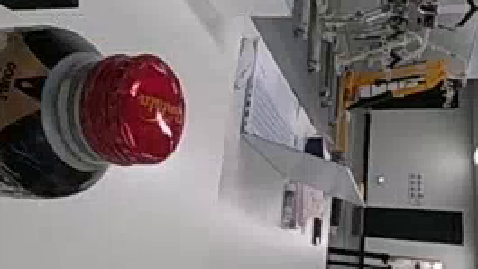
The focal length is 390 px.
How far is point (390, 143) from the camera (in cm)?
867.5
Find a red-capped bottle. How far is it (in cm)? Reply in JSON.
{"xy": [56, 112], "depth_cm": 12.6}
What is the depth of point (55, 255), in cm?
25.3
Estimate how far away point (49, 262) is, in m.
0.250
